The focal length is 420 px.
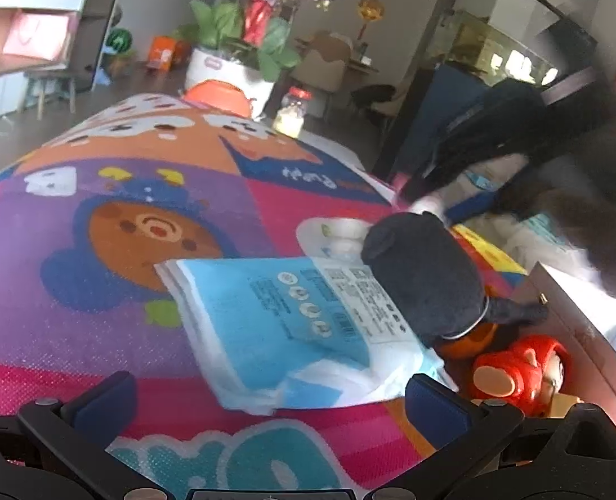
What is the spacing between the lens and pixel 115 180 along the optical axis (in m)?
0.261

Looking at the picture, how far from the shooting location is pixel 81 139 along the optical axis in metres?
0.338

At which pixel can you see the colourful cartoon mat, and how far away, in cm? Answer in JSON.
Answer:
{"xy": [70, 252], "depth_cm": 18.9}

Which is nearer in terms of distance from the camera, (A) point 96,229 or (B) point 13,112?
(A) point 96,229

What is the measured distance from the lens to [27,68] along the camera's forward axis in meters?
1.578

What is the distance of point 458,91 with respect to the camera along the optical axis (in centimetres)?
195.9

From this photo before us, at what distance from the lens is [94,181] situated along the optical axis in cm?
25.0

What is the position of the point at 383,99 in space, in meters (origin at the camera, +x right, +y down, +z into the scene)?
(0.733, -1.431, 3.813)

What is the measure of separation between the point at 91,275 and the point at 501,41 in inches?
107.38

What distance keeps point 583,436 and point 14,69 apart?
221.1 cm

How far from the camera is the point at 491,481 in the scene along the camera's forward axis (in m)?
0.060

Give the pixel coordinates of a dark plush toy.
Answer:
(430,280)

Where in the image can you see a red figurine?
(520, 370)

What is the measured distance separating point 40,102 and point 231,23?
4.284ft

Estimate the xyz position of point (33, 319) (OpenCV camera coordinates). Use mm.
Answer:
(-111, 27, 143)

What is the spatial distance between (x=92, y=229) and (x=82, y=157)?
0.346ft

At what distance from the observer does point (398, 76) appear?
12.921ft

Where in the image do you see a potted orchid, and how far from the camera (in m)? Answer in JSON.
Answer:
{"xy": [250, 10], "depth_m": 1.032}

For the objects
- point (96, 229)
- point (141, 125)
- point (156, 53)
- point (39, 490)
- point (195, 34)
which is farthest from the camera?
point (156, 53)

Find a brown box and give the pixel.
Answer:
[606,342]

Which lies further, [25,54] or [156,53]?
[156,53]

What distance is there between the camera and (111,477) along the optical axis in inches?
2.34
